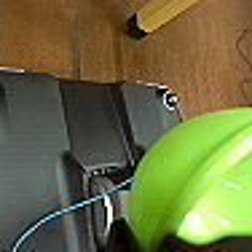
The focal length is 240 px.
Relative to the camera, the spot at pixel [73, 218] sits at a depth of 46.3 centimeters.
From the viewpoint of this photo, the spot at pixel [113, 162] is 62.7 centimeters away.
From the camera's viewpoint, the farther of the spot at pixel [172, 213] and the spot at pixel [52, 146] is the spot at pixel [52, 146].
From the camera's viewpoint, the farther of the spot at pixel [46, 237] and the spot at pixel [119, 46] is the spot at pixel [119, 46].
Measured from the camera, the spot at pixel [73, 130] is 57.5 centimeters away.
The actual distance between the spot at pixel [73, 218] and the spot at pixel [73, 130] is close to 20.5 centimeters.
